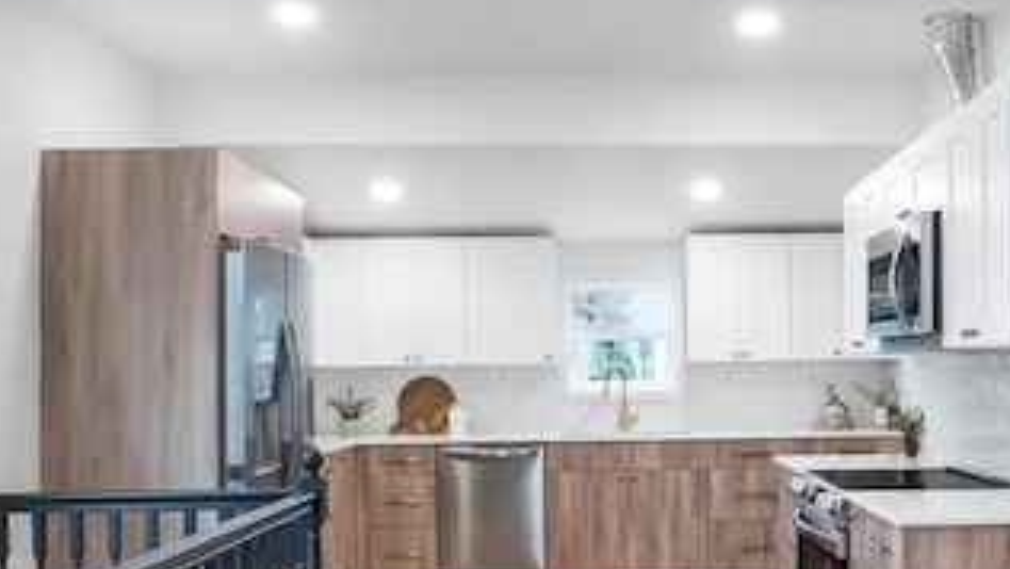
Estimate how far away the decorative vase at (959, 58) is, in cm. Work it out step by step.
Opposite edges: (942, 11), (971, 101)
Physical size ≈ 34.6 cm
Size in the image = sqrt((971 - 942)^2 + (101 - 11)^2) = 95 px
Focal length ≈ 1030 px
Distance = focal length * physical size / size in the image = 1030 * 34.6 / 95 = 375.1 cm
